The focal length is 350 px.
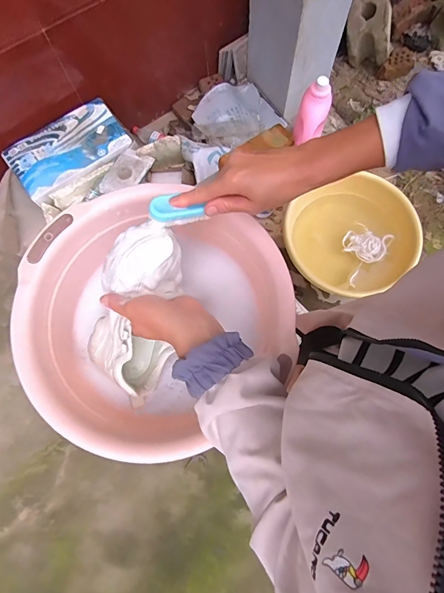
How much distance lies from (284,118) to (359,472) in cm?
163.0

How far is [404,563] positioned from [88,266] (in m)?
0.526

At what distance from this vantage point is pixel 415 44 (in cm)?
176.2

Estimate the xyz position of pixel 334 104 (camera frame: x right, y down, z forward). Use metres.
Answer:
(0.531, -0.897, 1.599)

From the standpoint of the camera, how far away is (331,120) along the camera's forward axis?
5.297ft

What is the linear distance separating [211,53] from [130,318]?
1.546 metres

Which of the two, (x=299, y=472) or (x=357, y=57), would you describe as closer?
(x=299, y=472)

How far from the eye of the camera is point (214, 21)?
141.4cm

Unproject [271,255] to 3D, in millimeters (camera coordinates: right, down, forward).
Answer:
(71, -59, 495)

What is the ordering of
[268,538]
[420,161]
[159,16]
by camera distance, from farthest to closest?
[159,16] → [420,161] → [268,538]

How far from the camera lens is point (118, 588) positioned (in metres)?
1.146

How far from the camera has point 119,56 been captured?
142.2 centimetres

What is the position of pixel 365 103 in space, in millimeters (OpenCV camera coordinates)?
(695, -932, 1645)

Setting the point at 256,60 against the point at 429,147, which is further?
the point at 256,60

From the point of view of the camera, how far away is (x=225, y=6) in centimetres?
136.6

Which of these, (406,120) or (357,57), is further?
(357,57)

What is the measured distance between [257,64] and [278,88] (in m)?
0.144

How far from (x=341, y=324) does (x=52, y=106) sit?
56.64 inches

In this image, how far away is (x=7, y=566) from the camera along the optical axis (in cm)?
118.4

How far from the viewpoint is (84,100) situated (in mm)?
1350

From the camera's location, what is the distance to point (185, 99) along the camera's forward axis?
5.277 feet

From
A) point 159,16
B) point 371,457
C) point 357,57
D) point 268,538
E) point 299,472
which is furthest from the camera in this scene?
point 357,57

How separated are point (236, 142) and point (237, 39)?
42.2 centimetres
